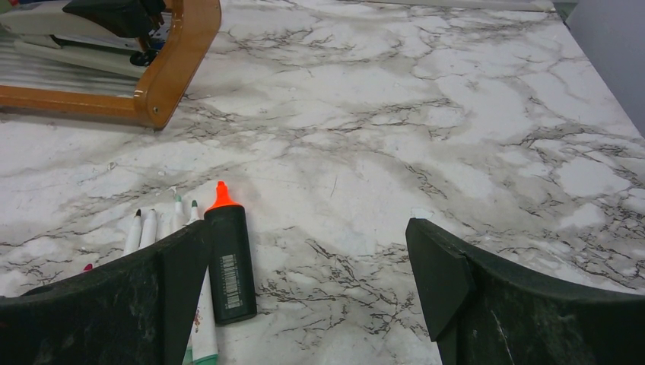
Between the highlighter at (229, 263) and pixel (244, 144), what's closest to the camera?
the highlighter at (229, 263)
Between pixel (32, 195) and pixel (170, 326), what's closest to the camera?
pixel (170, 326)
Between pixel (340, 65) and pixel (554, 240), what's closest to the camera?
pixel (554, 240)
